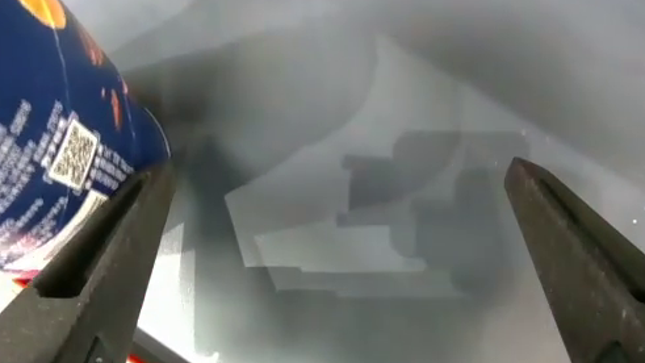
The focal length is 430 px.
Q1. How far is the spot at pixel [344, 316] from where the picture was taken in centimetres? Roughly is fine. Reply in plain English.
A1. The range from the camera to the spot at pixel [344, 316] is 14 cm.

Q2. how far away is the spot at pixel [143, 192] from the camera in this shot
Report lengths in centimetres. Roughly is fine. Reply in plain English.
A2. The camera depth at the spot at pixel [143, 192] is 10 cm.

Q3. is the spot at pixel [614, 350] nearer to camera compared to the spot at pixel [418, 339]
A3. Yes

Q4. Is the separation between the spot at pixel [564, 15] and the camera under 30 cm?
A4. Yes

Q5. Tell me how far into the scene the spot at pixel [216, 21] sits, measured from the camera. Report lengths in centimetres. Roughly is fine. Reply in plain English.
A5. From where the picture was taken, the spot at pixel [216, 21] is about 17 cm away.

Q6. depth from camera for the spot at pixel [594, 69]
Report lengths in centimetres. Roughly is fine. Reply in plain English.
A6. From the look of it, the spot at pixel [594, 69] is 18 cm from the camera.

